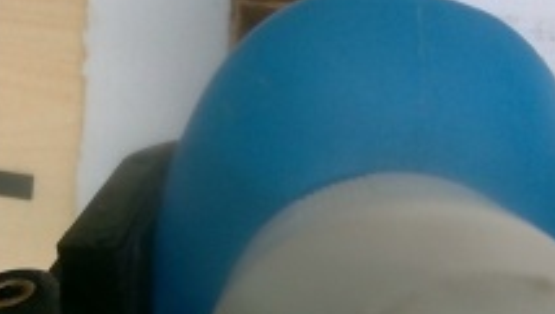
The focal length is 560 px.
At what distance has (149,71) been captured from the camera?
0.424 metres

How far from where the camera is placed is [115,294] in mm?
84

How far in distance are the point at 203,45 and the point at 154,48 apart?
0.122ft

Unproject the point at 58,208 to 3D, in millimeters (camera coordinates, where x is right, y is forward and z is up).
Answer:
(-175, 450, -41)

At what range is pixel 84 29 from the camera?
42.9 cm

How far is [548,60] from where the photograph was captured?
427 mm

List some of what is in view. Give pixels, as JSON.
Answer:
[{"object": "bottle", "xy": [379, 159]}]

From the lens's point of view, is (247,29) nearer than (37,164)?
Yes

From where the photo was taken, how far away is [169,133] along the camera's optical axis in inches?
16.92

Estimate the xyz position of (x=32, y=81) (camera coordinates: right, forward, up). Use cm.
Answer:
(-19.1, 43.7, 5.9)

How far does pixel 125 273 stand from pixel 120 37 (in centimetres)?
36.6

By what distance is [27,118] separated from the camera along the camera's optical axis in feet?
1.445

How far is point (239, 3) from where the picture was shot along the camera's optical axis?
0.261 meters

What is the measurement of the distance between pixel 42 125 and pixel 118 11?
0.109 meters

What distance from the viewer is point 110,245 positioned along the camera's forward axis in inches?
3.29

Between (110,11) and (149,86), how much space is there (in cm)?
6.3
